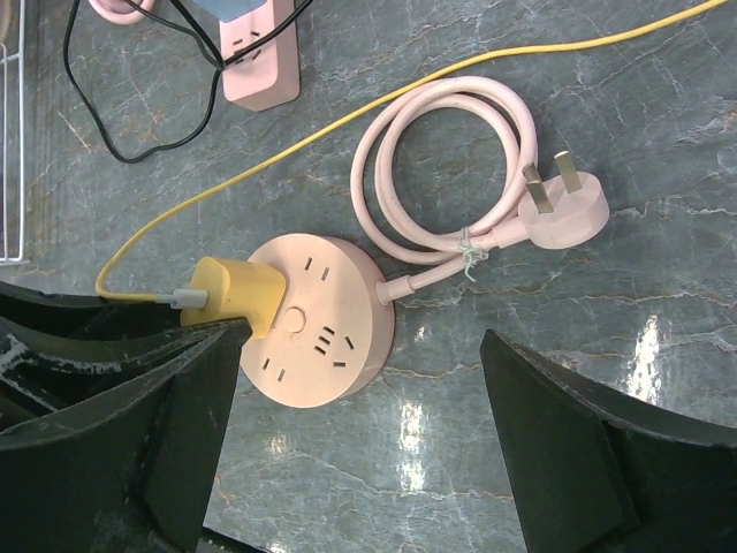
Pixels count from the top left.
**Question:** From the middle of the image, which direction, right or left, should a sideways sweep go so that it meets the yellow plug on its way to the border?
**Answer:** Left

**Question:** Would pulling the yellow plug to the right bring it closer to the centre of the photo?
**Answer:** Yes

